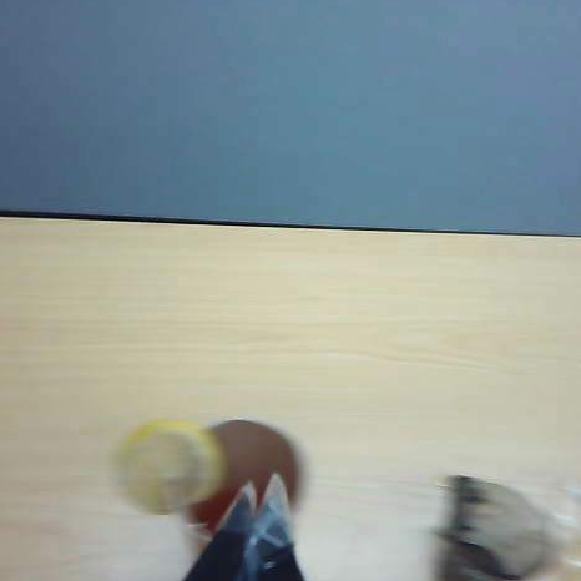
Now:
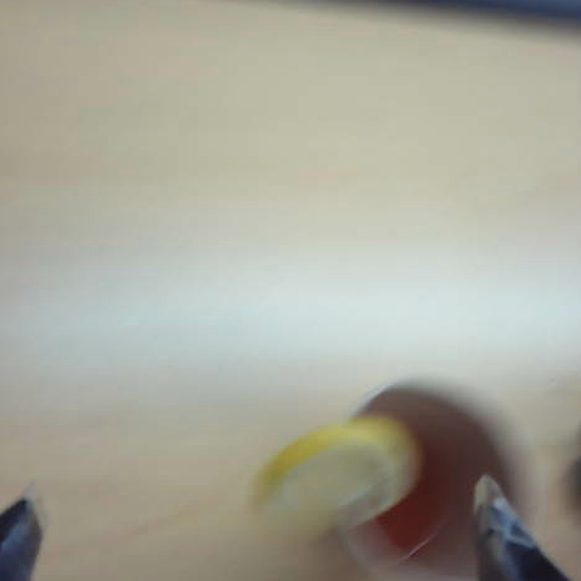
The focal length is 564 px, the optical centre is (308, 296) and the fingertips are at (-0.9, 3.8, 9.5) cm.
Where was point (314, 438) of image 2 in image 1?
[150, 425]
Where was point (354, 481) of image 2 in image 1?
[175, 462]
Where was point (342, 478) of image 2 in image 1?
[167, 458]
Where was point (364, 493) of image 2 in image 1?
[182, 473]
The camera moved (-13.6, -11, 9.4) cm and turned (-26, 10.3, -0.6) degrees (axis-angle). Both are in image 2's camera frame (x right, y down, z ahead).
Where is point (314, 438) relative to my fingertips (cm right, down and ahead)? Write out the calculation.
Match in image 1: (150, 425)
Lens distortion: small
With the camera's turn undone = (150, 425) rotated by (26, -10.3, 0.6) degrees = (32, 161)
Disparity in x = 32 - 314 = -282 px
Pixels from centre = 32 - 308 = -276 px
Depth = (focal length * move right - pixels from centre * move ahead) / disparity = (564 * (-13.6) - (-276) * 9.4) / (-282) = (-7670.4 - (-2594.4)) / (-282) = -5076 / (-282) = 18.0 cm
Right of the camera = (x - centre x) * depth / focal length = (314 - 308) * 18.0 / 564 = 0.2 cm
Down from the camera = (y - centre y) * depth / focal length = (438 - 296) * 18.0 / 564 = 4.5 cm
Offset = (right, down, depth) - fingertips = (0.2, 4.5, 18.0) - (-0.9, 3.8, 9.5) = (1.1, 0.7, 8.5) cm
Would closing now pinch that exact spot? no
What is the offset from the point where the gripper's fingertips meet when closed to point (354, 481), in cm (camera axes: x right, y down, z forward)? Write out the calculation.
Match in image 1: (175, 462)
Lens distortion: small
With the camera's turn undone = (175, 462) rotated by (26, -10.3, 0.6) degrees = (65, 200)
Disparity in x = 65 - 354 = -289 px
Pixels from centre = 65 - 308 = -243 px
Depth = (focal length * move right - pixels from centre * move ahead) / disparity = (564 * (-13.6) - (-243) * 9.4) / (-289) = (-7670.4 - (-2284.2)) / (-289) = -5386.2 / (-289) = 18.6 cm
Right of the camera = (x - centre x) * depth / focal length = (354 - 308) * 18.6 / 564 = 1.5 cm
Down from the camera = (y - centre y) * depth / focal length = (481 - 296) * 18.6 / 564 = 6.1 cm
Offset = (right, down, depth) - fingertips = (1.5, 6.1, 18.6) - (-0.9, 3.8, 9.5) = (2.4, 2.3, 9.1) cm
Would closing now pinch that exact spot? no
